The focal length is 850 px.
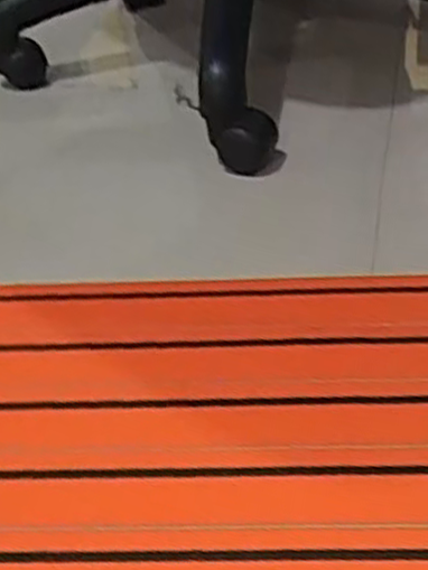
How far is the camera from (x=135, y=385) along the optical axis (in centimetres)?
61.0

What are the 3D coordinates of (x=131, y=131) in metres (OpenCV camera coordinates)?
(-0.096, -0.182, 1.019)

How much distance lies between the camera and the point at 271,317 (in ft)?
2.133

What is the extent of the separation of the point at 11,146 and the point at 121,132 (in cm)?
15.0

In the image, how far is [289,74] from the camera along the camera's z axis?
1.117 metres

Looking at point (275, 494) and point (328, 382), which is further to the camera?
point (328, 382)

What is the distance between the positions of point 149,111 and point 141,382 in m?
0.465

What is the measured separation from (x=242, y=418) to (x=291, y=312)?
0.121m

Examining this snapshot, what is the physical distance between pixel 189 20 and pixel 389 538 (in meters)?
0.734

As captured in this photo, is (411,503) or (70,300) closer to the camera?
(411,503)

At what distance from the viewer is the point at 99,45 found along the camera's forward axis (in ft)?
3.720

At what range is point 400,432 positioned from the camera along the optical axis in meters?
0.541

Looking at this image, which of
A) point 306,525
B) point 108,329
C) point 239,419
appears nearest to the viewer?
point 306,525

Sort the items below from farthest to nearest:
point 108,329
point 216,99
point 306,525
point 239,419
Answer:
point 216,99 → point 108,329 → point 239,419 → point 306,525

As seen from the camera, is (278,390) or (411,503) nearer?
(411,503)

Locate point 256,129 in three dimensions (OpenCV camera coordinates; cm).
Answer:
(4.0, -14.8, 80.8)

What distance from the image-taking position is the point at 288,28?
3.829 ft

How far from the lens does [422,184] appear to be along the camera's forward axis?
94.5 centimetres

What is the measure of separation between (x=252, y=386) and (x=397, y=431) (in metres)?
0.113

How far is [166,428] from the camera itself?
0.569m

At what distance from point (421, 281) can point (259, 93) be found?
1.846 feet

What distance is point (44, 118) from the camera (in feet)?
3.427

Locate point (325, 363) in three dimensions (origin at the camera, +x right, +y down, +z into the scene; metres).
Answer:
(0.080, 0.057, 0.607)
